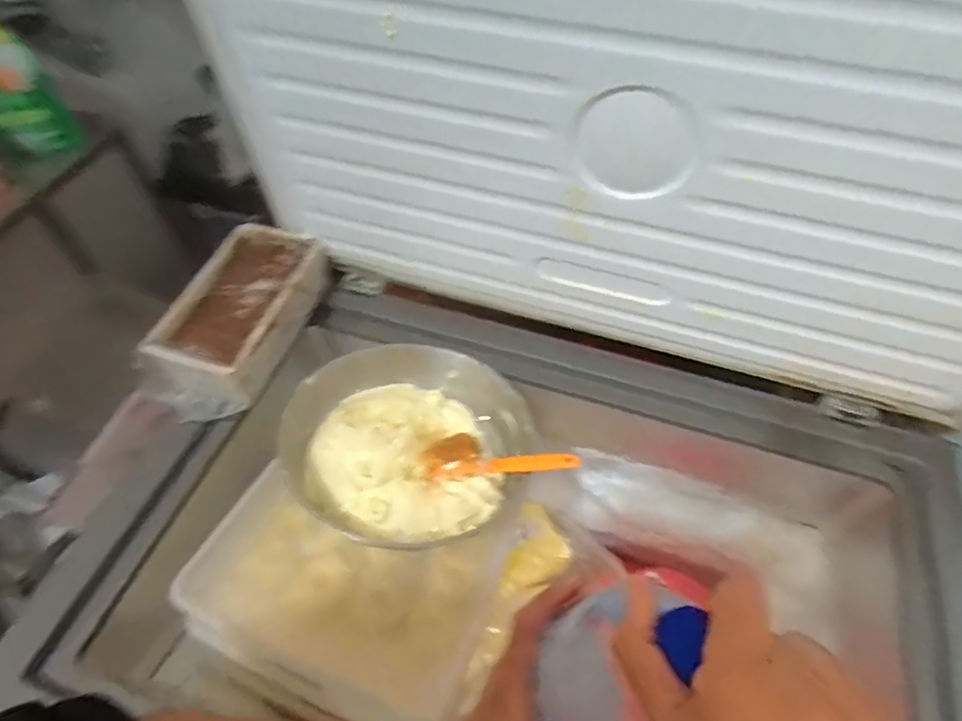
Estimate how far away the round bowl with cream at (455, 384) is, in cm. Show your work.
Edges: (277, 446), (536, 446)
Physical size ≈ 29.9 cm
Size in the image = 536 - 277 = 259 px
Focal length ≈ 550 px
Depth = focal length · physical size / size in the image = 550 · 29.9 / 259 = 63.5 cm
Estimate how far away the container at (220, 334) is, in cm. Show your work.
Edges: (314, 238), (172, 408)
Physical size ≈ 26.2 cm
Size in the image = √((314 - 172)² + (408 - 238)²) = 222 px
Depth = focal length · physical size / size in the image = 550 · 26.2 / 222 = 64.9 cm
